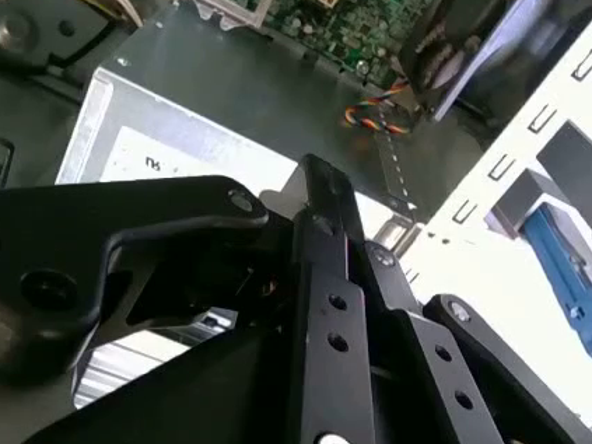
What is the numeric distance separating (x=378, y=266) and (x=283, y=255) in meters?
0.022

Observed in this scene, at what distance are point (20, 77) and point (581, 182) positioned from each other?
0.347 meters

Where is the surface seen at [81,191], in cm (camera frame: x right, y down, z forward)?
(-3.5, -0.5, 9.1)

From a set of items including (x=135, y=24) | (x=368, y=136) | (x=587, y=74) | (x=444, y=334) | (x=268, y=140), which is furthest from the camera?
(x=135, y=24)

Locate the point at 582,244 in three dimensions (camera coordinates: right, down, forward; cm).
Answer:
(18.3, 1.4, 34.9)

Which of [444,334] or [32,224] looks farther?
[444,334]

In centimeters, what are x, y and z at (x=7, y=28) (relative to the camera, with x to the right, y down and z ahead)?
(-18.0, -12.1, 34.1)

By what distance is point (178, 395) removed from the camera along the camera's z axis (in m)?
0.071

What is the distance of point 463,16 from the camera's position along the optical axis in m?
0.230

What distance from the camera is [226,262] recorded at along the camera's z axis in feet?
0.355

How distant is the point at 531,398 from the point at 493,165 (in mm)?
122

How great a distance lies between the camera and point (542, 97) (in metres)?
0.187

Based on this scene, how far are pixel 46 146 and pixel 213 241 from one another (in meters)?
0.254

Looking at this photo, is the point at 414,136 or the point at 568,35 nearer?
the point at 568,35

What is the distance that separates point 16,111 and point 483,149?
278 mm

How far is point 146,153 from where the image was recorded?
0.219 meters

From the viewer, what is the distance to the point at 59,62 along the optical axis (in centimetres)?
35.3

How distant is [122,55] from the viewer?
0.216 metres

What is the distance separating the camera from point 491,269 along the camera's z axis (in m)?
0.443

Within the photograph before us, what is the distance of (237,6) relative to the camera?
30.4cm

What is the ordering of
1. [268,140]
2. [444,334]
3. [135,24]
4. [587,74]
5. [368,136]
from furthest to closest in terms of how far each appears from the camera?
[135,24] → [368,136] → [268,140] → [587,74] → [444,334]

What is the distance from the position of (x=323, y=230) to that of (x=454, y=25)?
15.8 centimetres
